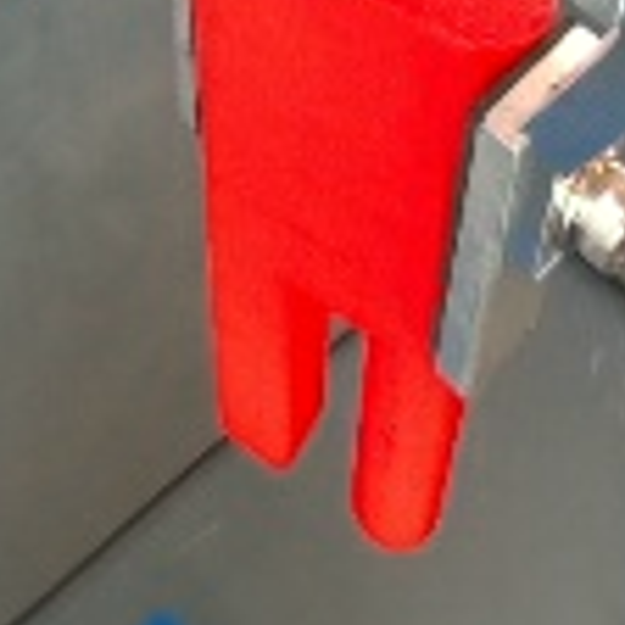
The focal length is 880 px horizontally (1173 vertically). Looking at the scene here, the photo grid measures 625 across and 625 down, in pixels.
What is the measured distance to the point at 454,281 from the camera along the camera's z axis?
12.4cm

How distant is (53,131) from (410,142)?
0.346 meters

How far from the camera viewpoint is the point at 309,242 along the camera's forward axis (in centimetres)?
14.5

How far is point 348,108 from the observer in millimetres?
126

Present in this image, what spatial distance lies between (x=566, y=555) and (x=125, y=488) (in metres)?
0.231

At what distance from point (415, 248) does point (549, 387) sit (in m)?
0.401

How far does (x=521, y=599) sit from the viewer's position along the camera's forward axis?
0.440 m

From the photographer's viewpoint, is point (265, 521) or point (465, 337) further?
point (265, 521)

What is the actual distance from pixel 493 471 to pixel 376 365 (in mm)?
341

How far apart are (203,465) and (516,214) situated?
15.13 inches

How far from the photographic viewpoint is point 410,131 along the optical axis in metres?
0.122

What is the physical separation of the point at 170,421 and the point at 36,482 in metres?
0.074

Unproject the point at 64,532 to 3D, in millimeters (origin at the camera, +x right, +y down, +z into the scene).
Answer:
(-125, 84, 433)

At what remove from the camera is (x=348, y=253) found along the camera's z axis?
5.52 inches

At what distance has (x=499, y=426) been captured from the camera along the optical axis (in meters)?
0.495

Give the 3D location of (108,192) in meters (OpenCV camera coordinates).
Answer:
(-0.104, -0.046, 0.448)

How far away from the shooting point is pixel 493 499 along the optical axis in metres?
0.470

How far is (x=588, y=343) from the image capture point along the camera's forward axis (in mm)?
530

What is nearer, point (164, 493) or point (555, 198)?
point (555, 198)

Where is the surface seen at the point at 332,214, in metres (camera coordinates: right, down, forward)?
(0.003, -0.011, 0.138)
